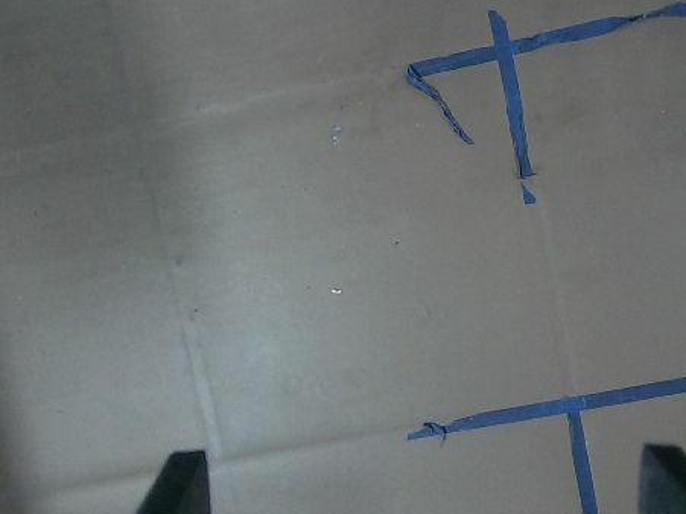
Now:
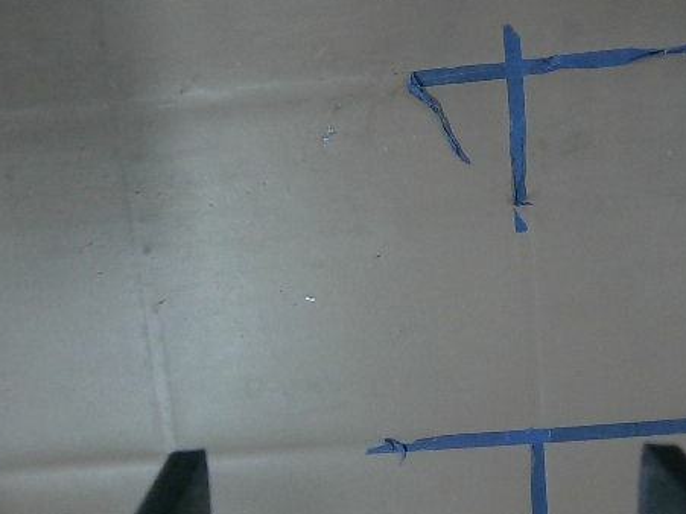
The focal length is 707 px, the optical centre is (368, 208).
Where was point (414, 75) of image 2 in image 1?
[411, 67]
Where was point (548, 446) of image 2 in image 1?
[584, 414]
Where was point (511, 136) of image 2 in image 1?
[509, 113]
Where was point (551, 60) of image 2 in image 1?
[537, 37]
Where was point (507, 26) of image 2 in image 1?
[492, 11]
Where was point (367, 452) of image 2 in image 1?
[407, 438]
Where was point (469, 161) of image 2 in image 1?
[472, 142]
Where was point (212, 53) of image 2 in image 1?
[222, 70]
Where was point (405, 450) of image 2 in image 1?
[444, 432]
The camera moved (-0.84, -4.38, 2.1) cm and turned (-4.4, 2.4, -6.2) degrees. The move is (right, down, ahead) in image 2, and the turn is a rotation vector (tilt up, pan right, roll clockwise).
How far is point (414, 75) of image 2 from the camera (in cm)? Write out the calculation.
In image 1: (411, 67)
Lens distortion: small
Without the rotation = (411, 67) rotated by (4.4, -2.4, 6.2) degrees = (400, 14)
Shift in y = 14 - 75 = -61 px
Pixels from centre = 14 - 208 = -194 px
Depth = (focal length * move down - pixels from centre * move ahead) / shift = (707 * (-4.38) - (-194) * 2.1) / (-61) = (-3096.66 - (-407.4)) / (-61) = -2689.26 / (-61) = 44.1 cm
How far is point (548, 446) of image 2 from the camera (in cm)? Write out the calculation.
In image 1: (584, 414)
Lens distortion: small
Without the rotation = (584, 414) rotated by (4.4, -2.4, 6.2) degrees = (528, 374)
Shift in y = 374 - 446 = -72 px
Pixels from centre = 374 - 208 = 166 px
Depth = (focal length * move down - pixels from centre * move ahead) / shift = (707 * (-4.38) - 166 * 2.1) / (-72) = (-3096.66 - 348.6) / (-72) = -3445.26 / (-72) = 47.9 cm
